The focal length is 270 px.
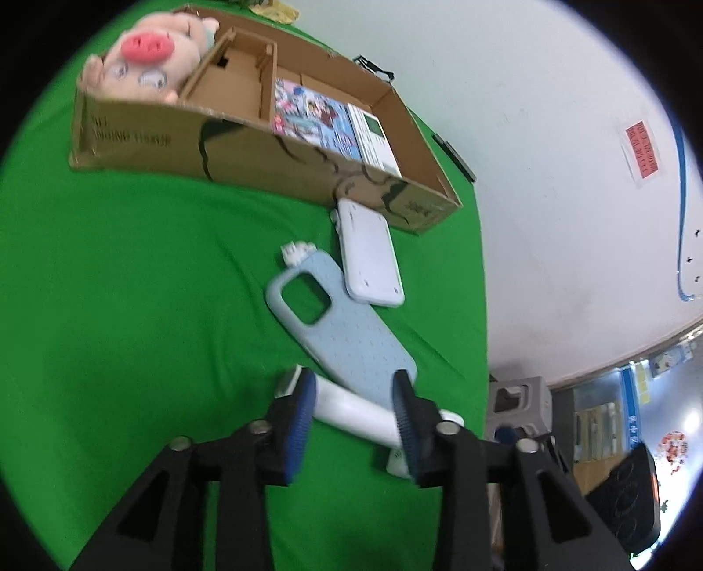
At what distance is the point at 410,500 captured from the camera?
0.202m

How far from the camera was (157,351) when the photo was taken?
13.4 centimetres

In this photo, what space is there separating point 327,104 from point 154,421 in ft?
1.297

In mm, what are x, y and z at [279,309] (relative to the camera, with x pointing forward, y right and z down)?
(188, -52, 5)

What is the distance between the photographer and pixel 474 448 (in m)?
0.063

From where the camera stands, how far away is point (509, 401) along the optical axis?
1.443 meters

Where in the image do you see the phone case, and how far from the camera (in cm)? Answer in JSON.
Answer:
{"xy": [347, 325], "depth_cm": 22.0}

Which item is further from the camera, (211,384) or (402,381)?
(211,384)

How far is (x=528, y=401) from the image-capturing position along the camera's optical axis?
1.285m

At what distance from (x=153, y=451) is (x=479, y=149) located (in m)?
1.148

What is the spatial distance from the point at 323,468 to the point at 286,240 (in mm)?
186

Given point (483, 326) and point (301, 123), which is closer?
point (301, 123)

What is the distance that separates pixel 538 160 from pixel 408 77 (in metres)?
0.575

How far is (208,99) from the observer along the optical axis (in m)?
0.158

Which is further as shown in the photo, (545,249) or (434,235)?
(545,249)

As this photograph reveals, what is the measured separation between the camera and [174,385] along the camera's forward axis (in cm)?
13.4

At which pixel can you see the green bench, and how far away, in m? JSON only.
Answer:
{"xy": [132, 285], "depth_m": 0.134}

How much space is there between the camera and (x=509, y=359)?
1.671 metres

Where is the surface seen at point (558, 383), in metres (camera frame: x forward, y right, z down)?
(1.634, 1.655, 0.650)

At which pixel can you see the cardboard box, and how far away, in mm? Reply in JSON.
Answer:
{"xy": [246, 149], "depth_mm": 173}
